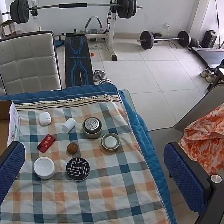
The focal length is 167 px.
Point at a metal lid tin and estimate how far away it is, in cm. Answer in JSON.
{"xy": [110, 142], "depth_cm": 55.9}
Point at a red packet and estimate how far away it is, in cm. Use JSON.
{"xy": [45, 143], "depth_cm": 54.7}
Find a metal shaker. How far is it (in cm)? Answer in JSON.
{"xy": [92, 127], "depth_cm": 55.7}
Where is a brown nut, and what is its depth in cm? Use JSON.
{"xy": [72, 147], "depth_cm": 53.4}
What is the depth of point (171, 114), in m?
1.602
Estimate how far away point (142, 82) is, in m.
1.895
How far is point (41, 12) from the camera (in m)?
1.997
